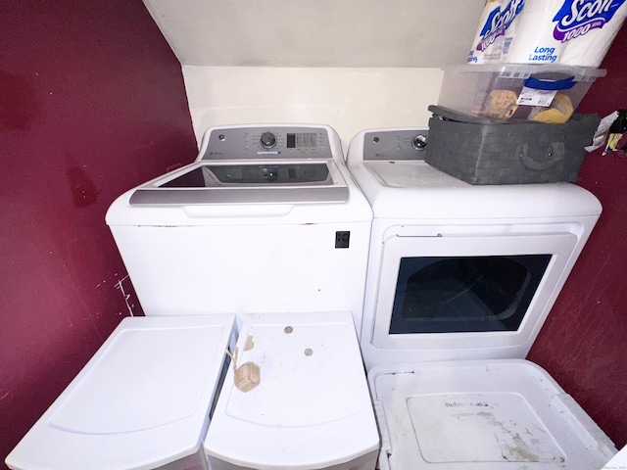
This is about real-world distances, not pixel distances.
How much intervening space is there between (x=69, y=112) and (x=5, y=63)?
0.16 m

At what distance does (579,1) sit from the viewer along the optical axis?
71 cm

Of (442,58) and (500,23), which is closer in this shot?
(500,23)

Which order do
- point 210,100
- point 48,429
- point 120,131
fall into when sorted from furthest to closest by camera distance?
point 210,100, point 120,131, point 48,429

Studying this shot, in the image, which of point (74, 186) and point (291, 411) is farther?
point (74, 186)

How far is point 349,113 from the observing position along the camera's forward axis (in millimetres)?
1512

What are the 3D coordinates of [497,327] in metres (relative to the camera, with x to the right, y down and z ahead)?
(0.75, 0.38, 1.10)

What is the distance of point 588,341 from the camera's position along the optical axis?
939 mm

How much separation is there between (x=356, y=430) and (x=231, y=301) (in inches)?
21.4

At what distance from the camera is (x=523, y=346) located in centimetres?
114

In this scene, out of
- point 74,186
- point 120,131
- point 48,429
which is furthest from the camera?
point 120,131

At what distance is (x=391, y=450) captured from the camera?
0.85 m

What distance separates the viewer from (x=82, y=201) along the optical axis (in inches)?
32.9

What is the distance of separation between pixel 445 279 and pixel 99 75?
55.4 inches

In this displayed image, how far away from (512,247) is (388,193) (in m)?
0.45

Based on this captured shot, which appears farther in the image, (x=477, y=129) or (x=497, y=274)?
(x=497, y=274)

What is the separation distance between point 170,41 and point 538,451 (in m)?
2.14

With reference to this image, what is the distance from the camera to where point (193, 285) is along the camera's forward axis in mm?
897

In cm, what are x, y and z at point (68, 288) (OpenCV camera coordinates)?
(-73, 16, 80)

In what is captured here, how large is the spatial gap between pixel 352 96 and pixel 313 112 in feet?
0.73

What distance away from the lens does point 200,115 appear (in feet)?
4.93

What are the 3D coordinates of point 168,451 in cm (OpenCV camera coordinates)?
(-30, 45, 55)

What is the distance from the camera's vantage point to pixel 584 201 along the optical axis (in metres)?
0.83
